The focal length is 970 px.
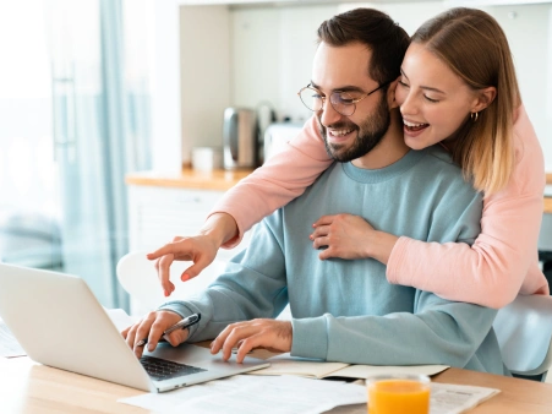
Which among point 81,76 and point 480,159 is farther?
point 81,76

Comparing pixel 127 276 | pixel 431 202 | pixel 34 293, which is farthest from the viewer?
pixel 127 276

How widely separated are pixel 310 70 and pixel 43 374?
2.50 metres

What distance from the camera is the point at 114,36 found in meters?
3.85

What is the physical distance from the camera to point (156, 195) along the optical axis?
3.53 m

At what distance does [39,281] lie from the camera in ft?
4.35

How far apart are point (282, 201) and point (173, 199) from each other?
1733mm

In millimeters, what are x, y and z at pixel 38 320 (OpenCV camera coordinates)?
(-346, 165, 1410)

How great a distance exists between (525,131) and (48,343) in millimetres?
826

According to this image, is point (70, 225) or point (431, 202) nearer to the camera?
point (431, 202)

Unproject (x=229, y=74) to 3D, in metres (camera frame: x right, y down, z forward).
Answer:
(-0.19, -0.55, 3.99)

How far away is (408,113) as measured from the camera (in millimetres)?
1579

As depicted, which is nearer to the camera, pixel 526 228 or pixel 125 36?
pixel 526 228

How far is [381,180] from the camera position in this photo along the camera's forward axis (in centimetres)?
170

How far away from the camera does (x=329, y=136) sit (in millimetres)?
1684

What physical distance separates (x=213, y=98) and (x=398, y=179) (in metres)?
2.31

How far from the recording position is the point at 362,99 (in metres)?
1.65

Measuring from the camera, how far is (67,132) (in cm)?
372

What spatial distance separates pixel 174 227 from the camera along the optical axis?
137 inches

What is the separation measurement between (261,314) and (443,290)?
16.5 inches

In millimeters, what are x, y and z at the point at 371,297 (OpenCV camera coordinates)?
(163, 153, 1654)

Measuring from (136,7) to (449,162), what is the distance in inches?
101

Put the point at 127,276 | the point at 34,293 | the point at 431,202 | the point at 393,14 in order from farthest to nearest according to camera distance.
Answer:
the point at 393,14 → the point at 127,276 → the point at 431,202 → the point at 34,293
